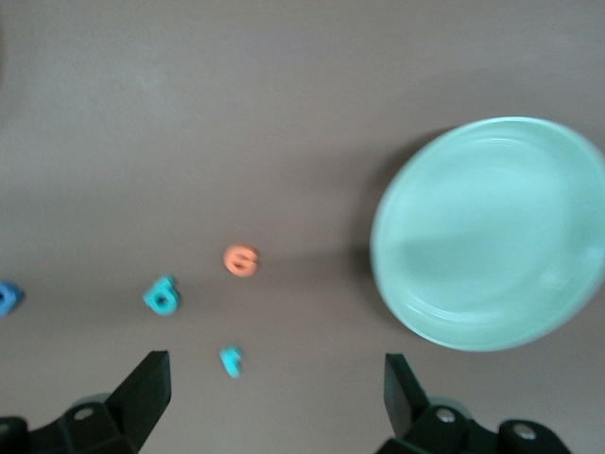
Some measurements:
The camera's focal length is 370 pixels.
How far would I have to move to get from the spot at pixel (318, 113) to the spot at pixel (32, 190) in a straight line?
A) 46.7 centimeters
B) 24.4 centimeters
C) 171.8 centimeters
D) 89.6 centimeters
B
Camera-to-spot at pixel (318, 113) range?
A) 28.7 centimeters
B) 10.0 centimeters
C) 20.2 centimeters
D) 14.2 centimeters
A
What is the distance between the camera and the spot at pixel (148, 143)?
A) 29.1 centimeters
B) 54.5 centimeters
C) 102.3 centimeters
A
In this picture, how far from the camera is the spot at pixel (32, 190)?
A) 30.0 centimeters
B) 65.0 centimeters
A
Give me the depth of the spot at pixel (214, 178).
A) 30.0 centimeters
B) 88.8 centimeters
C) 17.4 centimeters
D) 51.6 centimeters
A
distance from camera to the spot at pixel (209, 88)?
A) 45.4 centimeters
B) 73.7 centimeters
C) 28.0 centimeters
C
